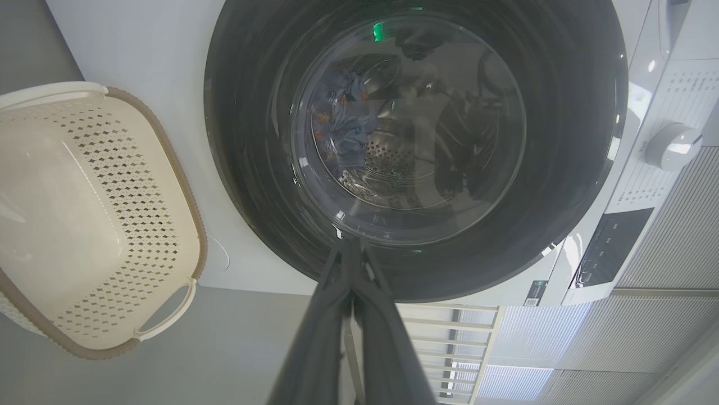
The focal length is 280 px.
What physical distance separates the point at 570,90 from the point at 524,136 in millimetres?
69

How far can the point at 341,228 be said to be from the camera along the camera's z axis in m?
0.408

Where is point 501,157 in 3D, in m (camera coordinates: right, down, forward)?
(0.177, -0.047, 0.337)

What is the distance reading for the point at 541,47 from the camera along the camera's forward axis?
24.8 cm

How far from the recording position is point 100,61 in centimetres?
34.6

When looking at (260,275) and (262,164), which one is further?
(260,275)

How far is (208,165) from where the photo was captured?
40.2cm

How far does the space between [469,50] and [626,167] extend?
23.0cm

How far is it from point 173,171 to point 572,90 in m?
0.495

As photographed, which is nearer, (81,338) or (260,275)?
(81,338)

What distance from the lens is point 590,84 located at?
24.6 cm

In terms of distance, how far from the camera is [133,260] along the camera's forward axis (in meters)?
0.423

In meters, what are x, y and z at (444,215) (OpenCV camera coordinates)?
(0.123, 0.029, 0.392)

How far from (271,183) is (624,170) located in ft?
1.411

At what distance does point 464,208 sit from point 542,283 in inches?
7.30

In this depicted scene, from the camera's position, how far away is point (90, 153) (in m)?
0.371

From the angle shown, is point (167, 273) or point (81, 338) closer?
point (81, 338)

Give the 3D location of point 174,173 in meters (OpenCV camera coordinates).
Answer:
(-0.266, -0.032, 0.393)

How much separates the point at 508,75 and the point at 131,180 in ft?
1.699

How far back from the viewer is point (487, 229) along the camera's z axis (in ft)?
1.170

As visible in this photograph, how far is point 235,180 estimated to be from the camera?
0.355 meters
